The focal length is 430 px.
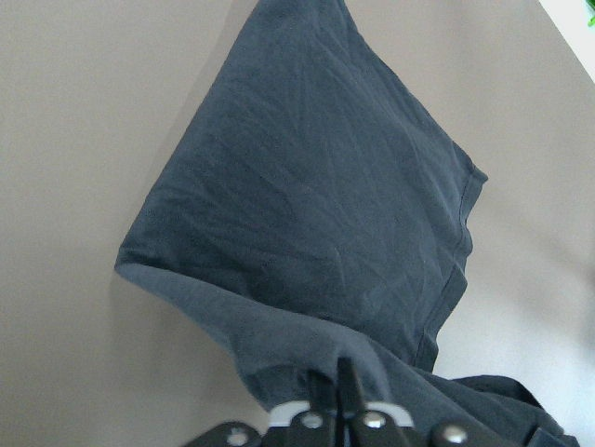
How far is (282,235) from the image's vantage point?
0.333 m

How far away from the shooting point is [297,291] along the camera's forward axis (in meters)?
0.332

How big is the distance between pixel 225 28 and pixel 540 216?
0.526 metres

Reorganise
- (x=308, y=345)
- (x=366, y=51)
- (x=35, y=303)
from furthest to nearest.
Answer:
(x=366, y=51) → (x=35, y=303) → (x=308, y=345)

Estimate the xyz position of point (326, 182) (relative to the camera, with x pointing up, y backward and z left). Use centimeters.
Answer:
(3.6, -36.9, -2.5)

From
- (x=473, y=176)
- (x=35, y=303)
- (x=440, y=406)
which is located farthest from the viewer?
(x=473, y=176)

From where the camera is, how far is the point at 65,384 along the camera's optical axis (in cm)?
24.4

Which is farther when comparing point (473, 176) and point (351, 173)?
point (473, 176)

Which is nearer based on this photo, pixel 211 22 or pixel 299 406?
pixel 299 406

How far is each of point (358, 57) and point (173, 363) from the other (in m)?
0.320

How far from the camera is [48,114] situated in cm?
25.4

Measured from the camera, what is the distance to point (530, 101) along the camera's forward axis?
2.110ft

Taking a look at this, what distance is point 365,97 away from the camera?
1.350 ft

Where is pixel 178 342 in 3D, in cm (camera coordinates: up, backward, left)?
(-7.7, -28.6, 7.9)

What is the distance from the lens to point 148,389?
0.887ft

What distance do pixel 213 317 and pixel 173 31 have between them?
22.1 centimetres

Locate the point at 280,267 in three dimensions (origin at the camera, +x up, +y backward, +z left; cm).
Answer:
(-3.2, -32.6, 1.3)

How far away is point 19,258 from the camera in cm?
23.8

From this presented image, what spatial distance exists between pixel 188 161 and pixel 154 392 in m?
0.150

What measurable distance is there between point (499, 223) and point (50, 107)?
0.516 meters

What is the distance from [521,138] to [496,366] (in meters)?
0.318

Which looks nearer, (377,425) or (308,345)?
(377,425)

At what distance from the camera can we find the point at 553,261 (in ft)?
2.125
